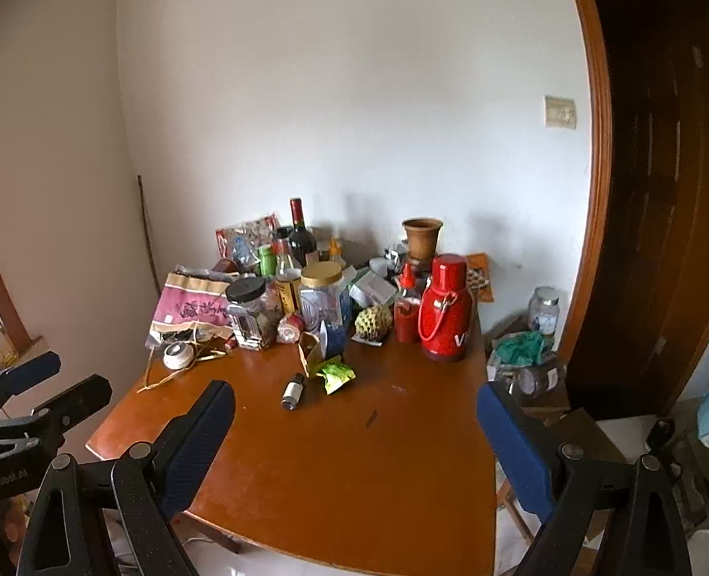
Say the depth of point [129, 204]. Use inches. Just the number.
36.7

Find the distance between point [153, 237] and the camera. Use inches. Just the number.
42.4

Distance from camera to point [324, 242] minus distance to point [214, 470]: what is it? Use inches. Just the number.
17.5

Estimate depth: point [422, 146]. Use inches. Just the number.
30.3

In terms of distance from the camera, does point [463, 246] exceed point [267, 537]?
yes

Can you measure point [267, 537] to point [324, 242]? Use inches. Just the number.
28.1

